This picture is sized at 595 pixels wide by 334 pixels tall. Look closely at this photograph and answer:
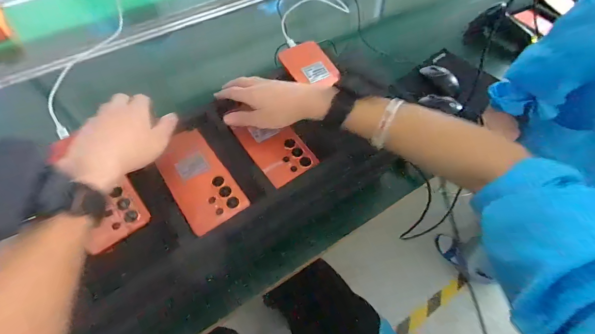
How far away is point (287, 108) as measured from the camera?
379mm

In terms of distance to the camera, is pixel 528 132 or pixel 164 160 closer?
pixel 164 160

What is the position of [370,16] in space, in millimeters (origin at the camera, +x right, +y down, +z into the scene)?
(451, -934, 1766)

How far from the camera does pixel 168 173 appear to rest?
39.5 cm

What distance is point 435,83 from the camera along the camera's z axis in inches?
27.10

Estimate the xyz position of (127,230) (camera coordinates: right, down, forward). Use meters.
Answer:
(-0.211, 0.079, 0.353)

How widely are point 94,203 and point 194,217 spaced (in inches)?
5.13

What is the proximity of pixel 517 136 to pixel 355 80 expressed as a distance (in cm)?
41.8

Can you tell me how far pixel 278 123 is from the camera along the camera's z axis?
386mm

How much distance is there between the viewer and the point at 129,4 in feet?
4.256

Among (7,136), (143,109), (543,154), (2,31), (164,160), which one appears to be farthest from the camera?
(7,136)

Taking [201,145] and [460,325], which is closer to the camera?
[201,145]

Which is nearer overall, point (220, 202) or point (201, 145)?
point (220, 202)

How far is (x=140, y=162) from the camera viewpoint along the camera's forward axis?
298mm

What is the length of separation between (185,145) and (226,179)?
0.295ft

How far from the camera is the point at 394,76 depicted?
747 millimetres

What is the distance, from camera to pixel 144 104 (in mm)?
353

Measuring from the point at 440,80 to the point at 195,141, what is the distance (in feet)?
1.892

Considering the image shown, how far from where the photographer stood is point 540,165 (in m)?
0.285

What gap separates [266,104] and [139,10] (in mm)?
1331

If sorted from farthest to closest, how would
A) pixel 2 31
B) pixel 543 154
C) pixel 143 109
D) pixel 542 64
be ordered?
pixel 2 31 → pixel 543 154 → pixel 542 64 → pixel 143 109

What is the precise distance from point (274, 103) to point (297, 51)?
0.509 ft

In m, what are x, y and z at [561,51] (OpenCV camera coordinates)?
(0.484, -0.212, 0.524)
